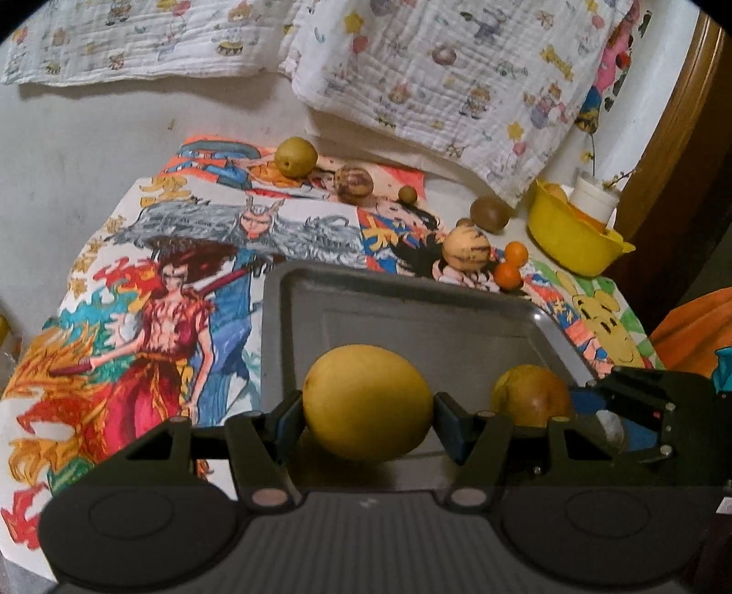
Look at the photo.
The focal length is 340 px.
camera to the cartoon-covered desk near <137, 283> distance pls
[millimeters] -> Its depth is about 198 millimetres.
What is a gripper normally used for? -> Grasping and holding objects
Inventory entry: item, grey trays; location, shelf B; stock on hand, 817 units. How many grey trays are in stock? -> There are 817 units in stock.
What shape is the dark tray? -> Rectangular with rounded corners
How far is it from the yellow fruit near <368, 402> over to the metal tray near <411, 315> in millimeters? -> Approximately 162 millimetres.
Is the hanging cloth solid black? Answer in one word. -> No
